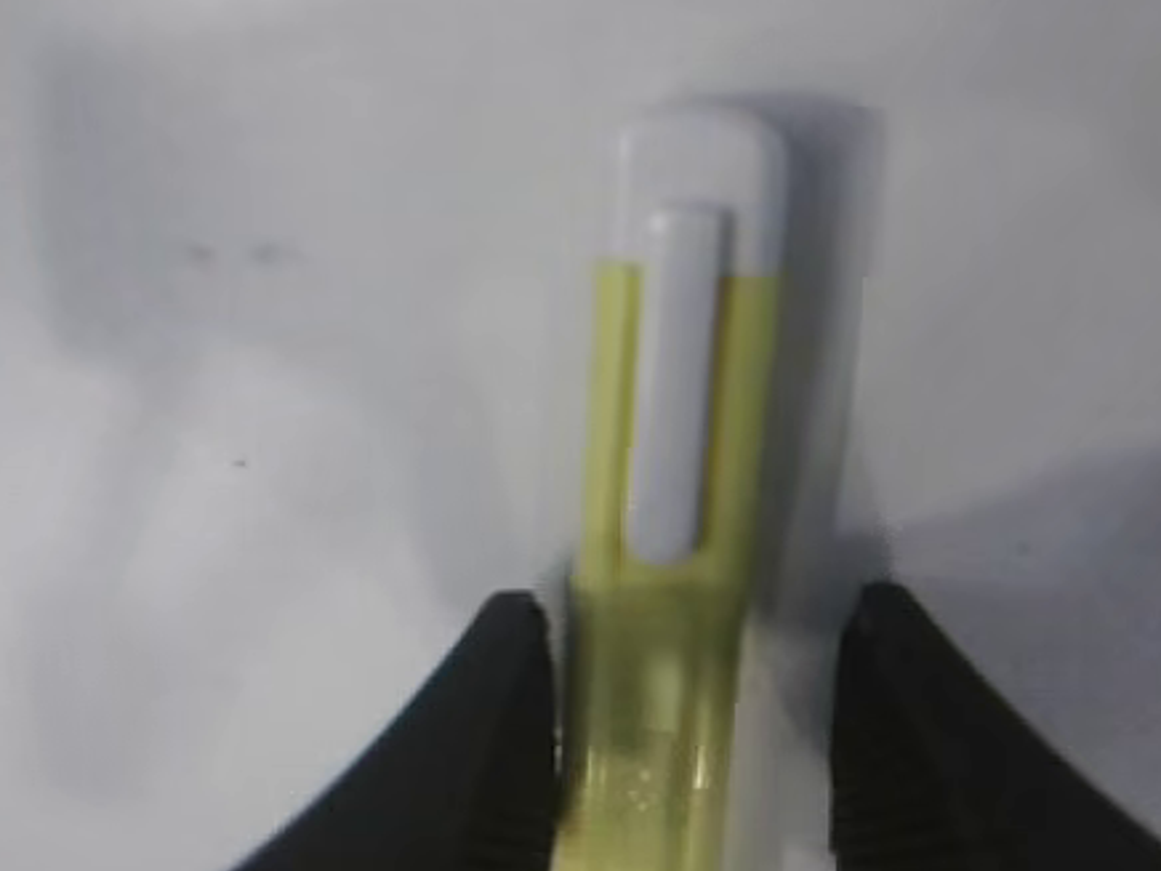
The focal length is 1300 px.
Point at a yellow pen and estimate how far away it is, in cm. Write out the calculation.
Location: (688, 278)
Edges: (576, 570), (749, 584)
Span in pixels = sqrt((749 - 576)**2 + (584 - 570)**2) = 174 px
Real span ~ 1.4 cm
Depth = focal length * real span / span in pixels = 1300 * 1.4 / 174 = 10.5 cm
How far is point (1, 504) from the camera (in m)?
0.13
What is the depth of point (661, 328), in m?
0.10
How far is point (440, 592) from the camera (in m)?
0.13
